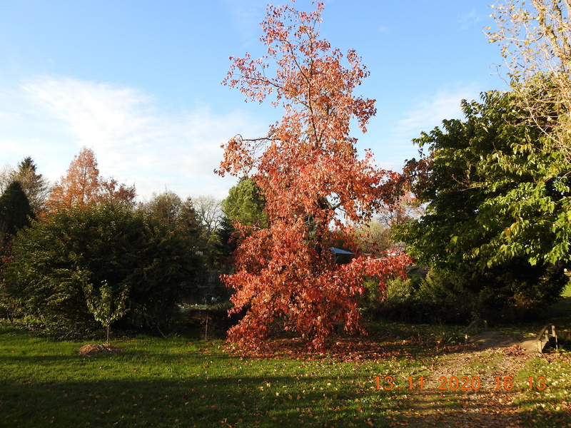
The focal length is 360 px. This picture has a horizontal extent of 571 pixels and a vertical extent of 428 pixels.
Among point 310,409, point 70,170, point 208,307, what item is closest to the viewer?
point 310,409

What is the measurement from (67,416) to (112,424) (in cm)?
73

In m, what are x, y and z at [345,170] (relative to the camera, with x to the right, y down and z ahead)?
(1.69, -1.23, 10.15)

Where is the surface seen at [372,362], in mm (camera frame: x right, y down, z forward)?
(2333, 3952, 9641)

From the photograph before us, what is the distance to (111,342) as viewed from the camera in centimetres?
1096

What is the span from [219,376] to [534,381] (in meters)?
6.81

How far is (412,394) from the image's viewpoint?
7125 mm

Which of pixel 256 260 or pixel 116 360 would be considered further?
pixel 256 260

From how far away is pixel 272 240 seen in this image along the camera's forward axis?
37.1 feet

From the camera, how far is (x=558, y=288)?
55.2 feet

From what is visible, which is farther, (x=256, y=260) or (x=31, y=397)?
(x=256, y=260)

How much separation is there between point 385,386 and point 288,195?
587cm

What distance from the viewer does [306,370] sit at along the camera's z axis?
855cm

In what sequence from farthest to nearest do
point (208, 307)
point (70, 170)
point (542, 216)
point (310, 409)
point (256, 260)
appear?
point (70, 170) → point (208, 307) → point (256, 260) → point (542, 216) → point (310, 409)

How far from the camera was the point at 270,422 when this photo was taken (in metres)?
5.56

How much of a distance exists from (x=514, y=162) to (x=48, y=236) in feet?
46.9

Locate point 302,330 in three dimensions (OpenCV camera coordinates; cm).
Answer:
(55, 365, 1130)

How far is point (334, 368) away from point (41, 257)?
9931 mm

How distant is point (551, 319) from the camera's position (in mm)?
17438

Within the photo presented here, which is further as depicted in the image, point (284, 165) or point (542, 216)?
point (284, 165)

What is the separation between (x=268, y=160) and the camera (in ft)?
41.2

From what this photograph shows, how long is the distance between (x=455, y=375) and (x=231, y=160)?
8989 mm

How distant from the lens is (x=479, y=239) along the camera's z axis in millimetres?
10844
